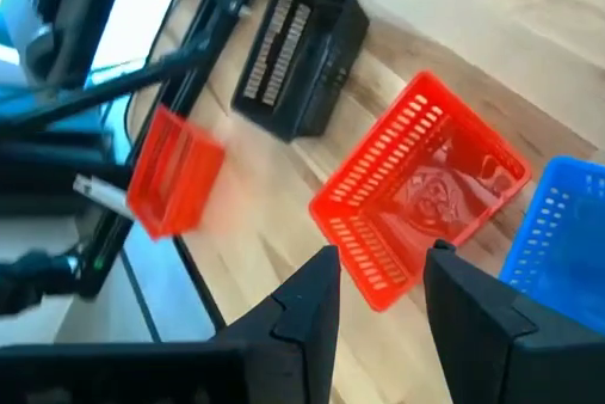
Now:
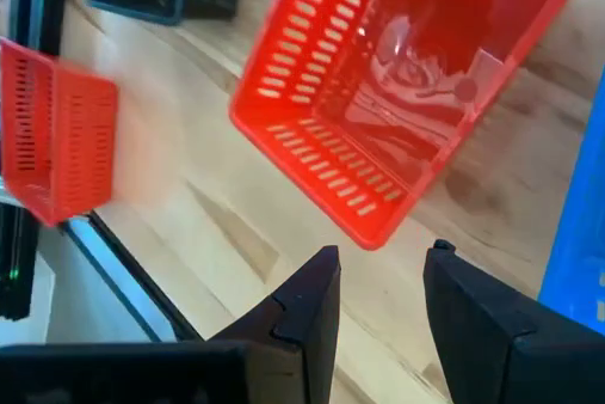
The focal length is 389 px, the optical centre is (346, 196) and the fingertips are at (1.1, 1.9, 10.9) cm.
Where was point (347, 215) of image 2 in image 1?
[368, 287]
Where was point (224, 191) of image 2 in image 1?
[286, 248]
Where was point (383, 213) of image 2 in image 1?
[390, 290]
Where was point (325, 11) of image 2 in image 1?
[383, 156]
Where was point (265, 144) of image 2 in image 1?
[325, 228]
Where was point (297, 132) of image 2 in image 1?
[347, 224]
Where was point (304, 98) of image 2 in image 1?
[356, 203]
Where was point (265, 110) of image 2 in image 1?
[331, 207]
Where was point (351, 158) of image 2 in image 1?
[377, 249]
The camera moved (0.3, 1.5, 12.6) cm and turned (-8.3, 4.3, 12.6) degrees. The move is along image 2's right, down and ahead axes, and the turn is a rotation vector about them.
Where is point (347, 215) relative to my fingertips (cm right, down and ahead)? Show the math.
Same point in image 1: (368, 287)
Lens distortion: small
Without the rotation = (368, 287) rotated by (8.3, -4.3, -12.6) degrees = (352, 226)
Shift in y = 226 - 215 = 11 px
Pixels from centre = 226 - 196 = 30 px
Depth = (focal length * move down - pixels from centre * move ahead) / shift = (389 * 1.5 - 30 * 12.6) / 11 = (583.5 - 378) / 11 = 205.5 / 11 = 18.7 cm
Right of the camera = (x - centre x) * depth / focal length = (347 - 346) * 18.7 / 389 = 0.0 cm
Down from the camera = (y - centre y) * depth / focal length = (215 - 196) * 18.7 / 389 = 0.9 cm
Offset = (right, down, depth) - fingertips = (0.0, 0.9, 18.7) - (1.1, 1.9, 10.9) = (-1.1, -1.0, 7.8) cm
Between the fingers? no
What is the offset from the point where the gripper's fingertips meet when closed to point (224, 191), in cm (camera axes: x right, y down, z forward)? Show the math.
Same point in image 1: (286, 248)
Lens distortion: small
Without the rotation = (286, 248) rotated by (8.3, -4.3, -12.6) degrees = (263, 207)
Shift in x = 263 - 224 = 39 px
Pixels from centre = 263 - 346 = -83 px
Depth = (focal length * move right - pixels from centre * move ahead) / shift = (389 * 0.3 - (-83) * 12.6) / 39 = (116.7 - (-1045.8)) / 39 = 1162.5 / 39 = 29.8 cm
Right of the camera = (x - centre x) * depth / focal length = (224 - 346) * 29.8 / 389 = -9.3 cm
Down from the camera = (y - centre y) * depth / focal length = (191 - 196) * 29.8 / 389 = -0.4 cm
Offset = (right, down, depth) - fingertips = (-9.3, -0.4, 29.8) - (1.1, 1.9, 10.9) = (-10.4, -2.3, 18.9) cm
Between the fingers? no
